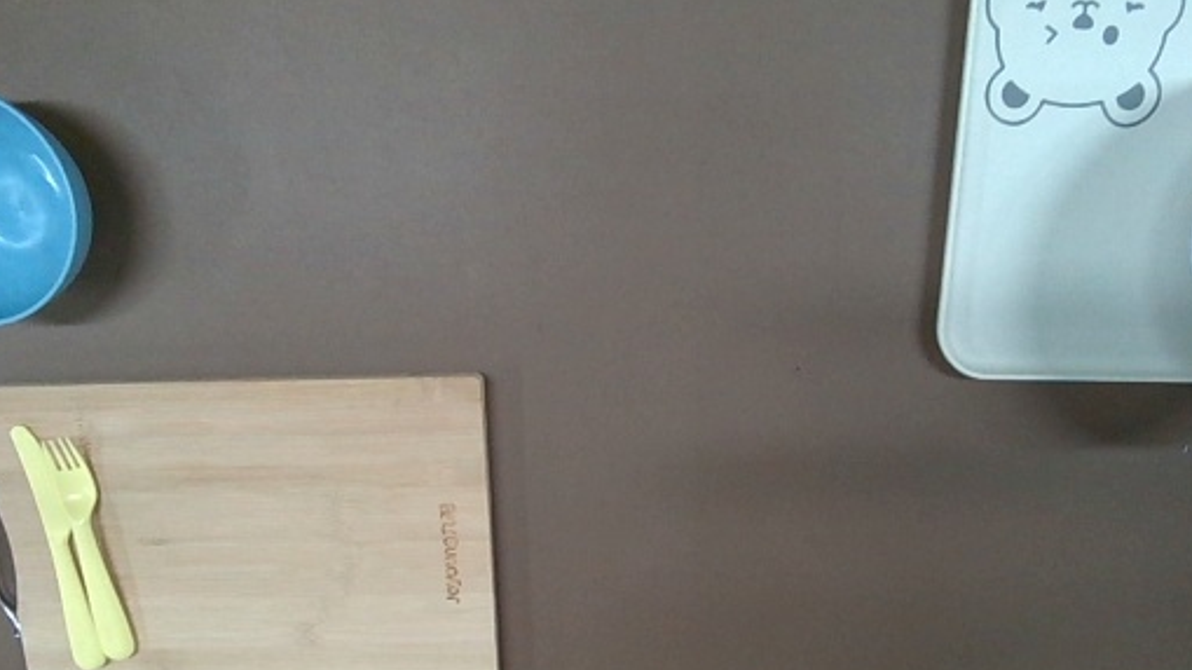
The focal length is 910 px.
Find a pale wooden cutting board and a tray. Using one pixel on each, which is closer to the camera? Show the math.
Pale wooden cutting board: at (293, 528), depth ≈ 59.9 cm
Tray: at (1127, 36), depth ≈ 53.2 cm
Compare the depths: 53.2 < 59.9
Closer to the camera: tray
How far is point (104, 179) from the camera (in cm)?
56.0
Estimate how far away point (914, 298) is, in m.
0.571
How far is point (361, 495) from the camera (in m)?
0.593
